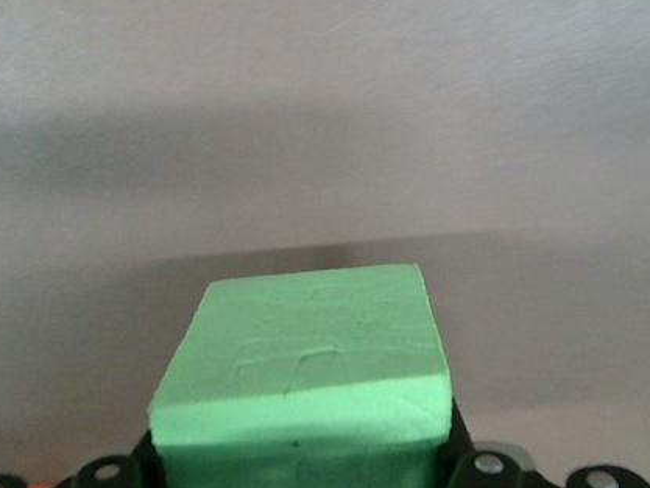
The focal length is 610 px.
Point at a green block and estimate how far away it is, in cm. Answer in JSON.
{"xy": [300, 410], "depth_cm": 12.1}
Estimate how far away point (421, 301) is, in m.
0.155
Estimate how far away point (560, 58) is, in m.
0.210
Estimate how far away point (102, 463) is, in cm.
11.3
